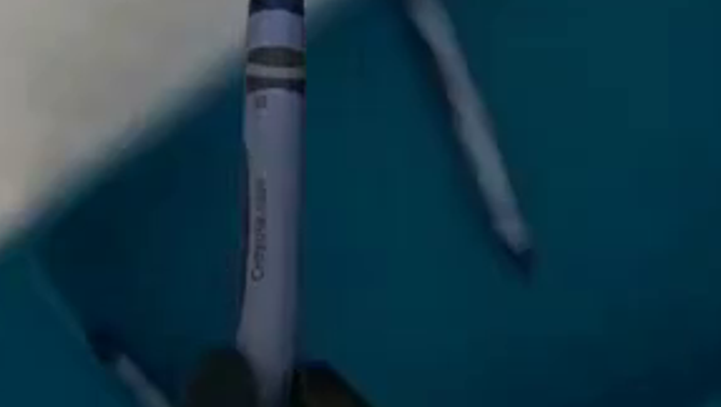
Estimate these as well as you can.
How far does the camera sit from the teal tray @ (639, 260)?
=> 23.3 cm
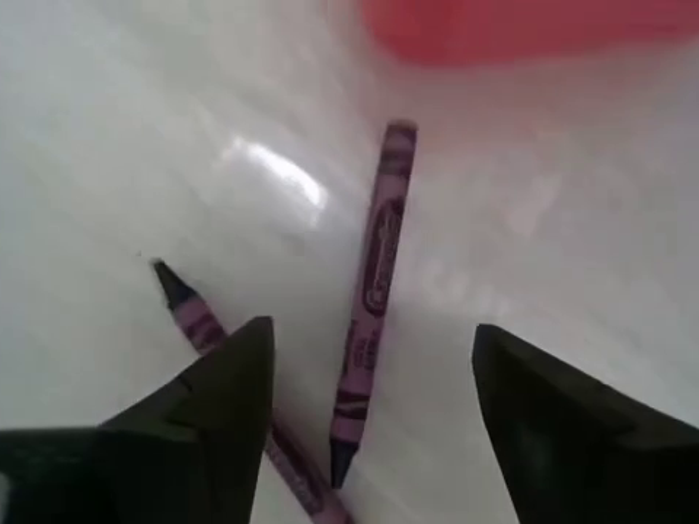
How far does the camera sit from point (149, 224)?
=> 12.0 cm
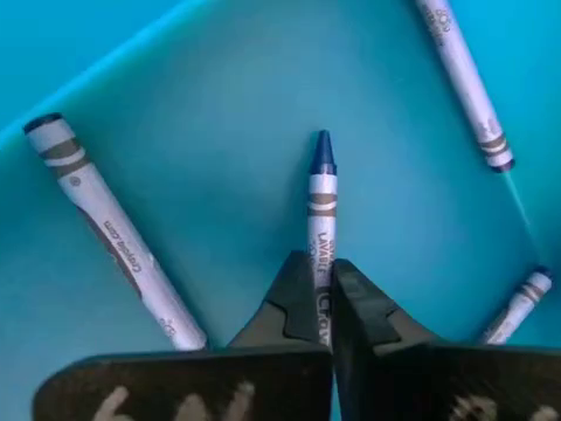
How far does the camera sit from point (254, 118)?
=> 10.9 cm
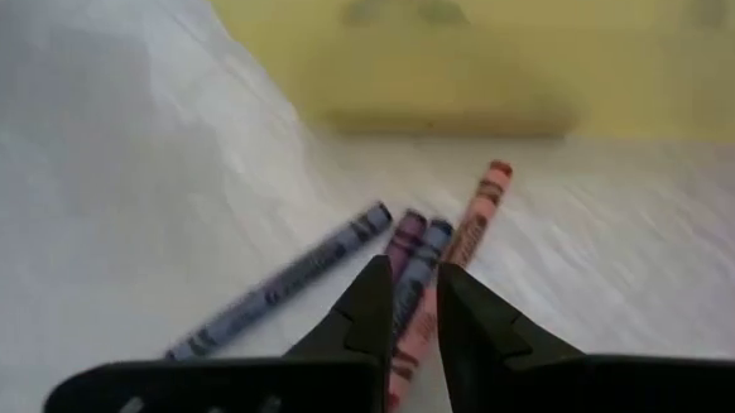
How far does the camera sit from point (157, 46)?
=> 22.2 cm
